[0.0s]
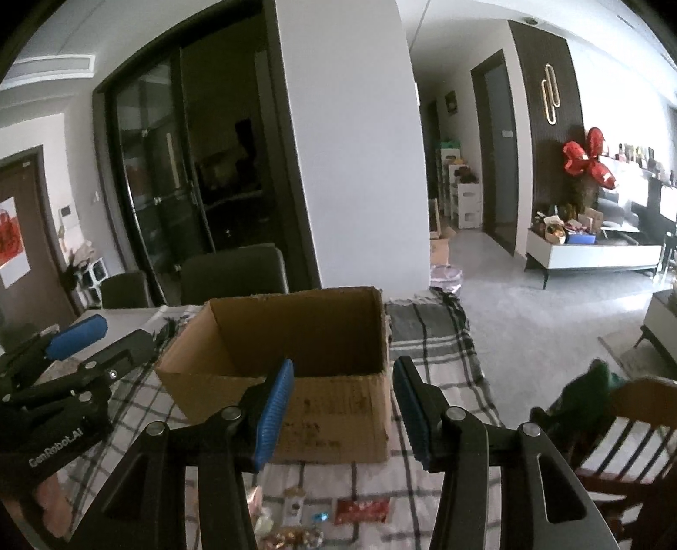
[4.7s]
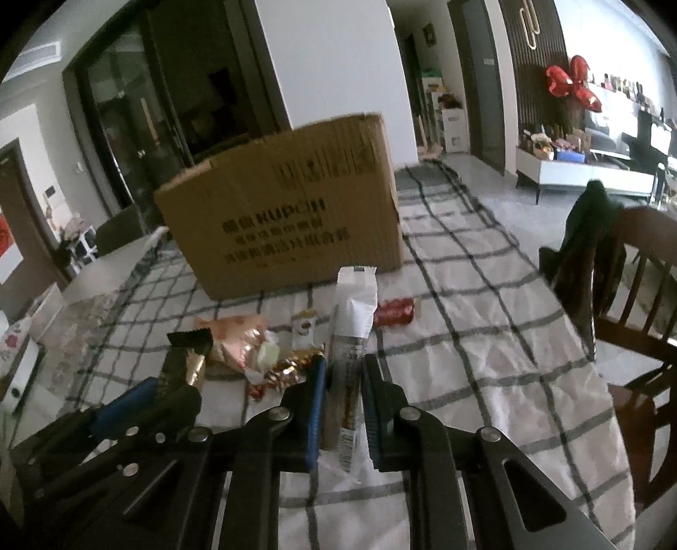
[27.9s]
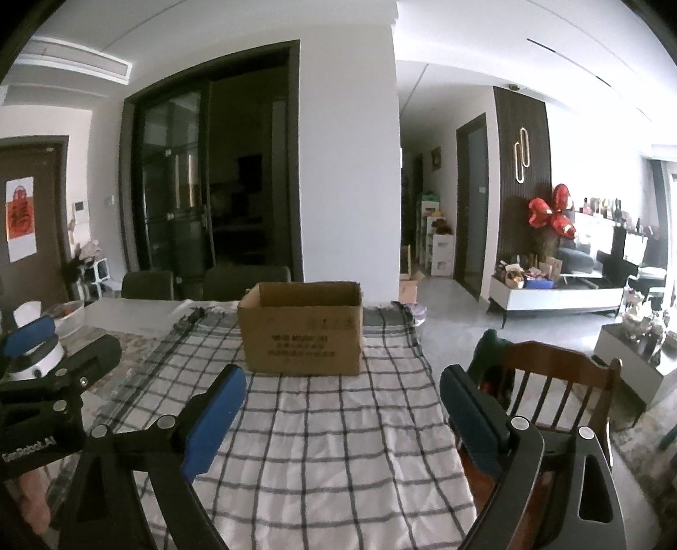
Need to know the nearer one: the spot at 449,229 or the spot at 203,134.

the spot at 203,134

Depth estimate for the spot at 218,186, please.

about 66.6 in

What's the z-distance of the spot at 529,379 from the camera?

about 53.0 in

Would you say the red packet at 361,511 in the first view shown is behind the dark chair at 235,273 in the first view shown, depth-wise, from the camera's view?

no

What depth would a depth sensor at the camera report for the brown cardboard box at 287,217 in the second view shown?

about 9.2 in

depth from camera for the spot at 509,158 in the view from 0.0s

about 85.1 in

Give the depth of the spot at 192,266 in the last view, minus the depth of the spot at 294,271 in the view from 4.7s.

61.4 in

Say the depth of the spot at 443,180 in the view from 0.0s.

about 133.8 in

